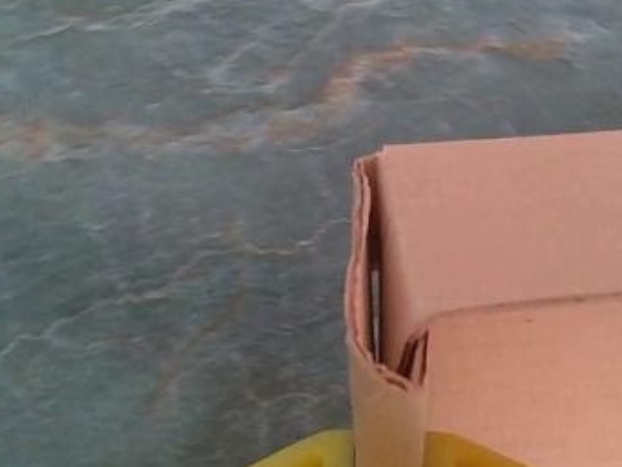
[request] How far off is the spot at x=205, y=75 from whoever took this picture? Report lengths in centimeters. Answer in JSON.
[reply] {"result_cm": 17.3}
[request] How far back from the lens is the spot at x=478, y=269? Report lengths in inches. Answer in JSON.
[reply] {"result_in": 2.7}
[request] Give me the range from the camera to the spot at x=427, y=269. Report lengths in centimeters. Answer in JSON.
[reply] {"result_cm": 6.8}
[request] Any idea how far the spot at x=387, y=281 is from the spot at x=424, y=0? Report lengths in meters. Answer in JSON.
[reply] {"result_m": 0.148}
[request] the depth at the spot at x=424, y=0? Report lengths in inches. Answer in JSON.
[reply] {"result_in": 7.8}
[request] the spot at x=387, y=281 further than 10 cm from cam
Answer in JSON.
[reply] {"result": false}
